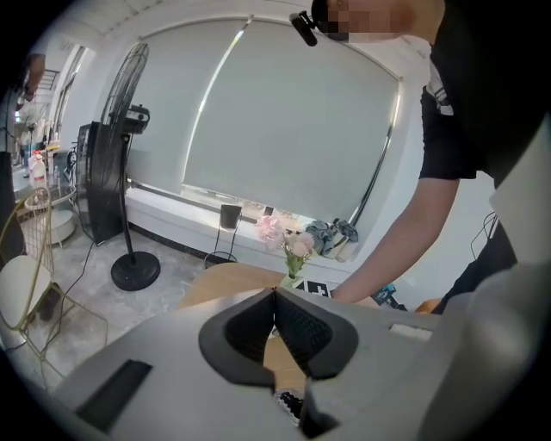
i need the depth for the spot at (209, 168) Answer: 104.8 cm
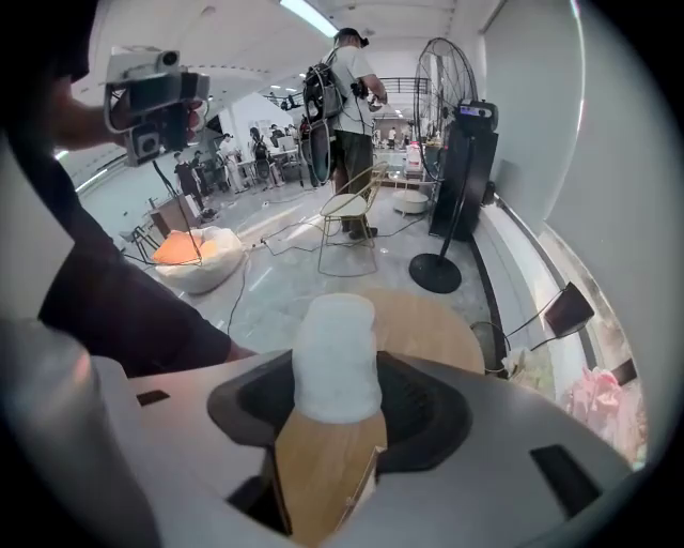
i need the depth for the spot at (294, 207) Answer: 248.5 cm
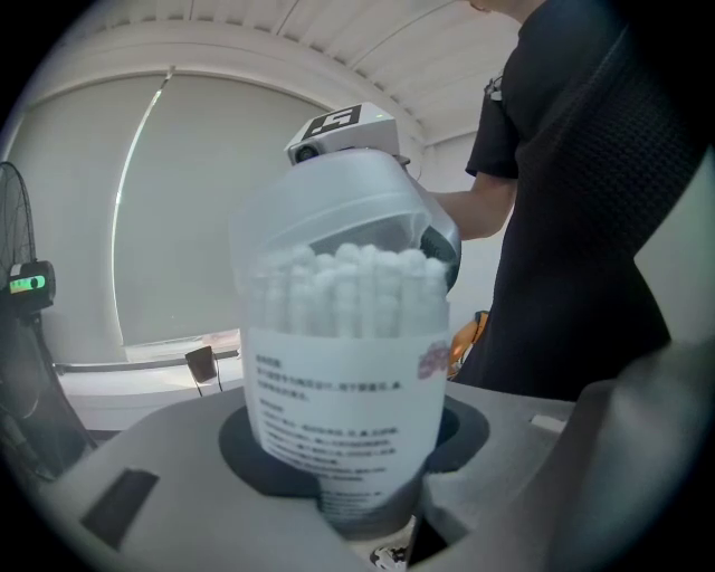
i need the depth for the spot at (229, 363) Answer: 94.6 cm
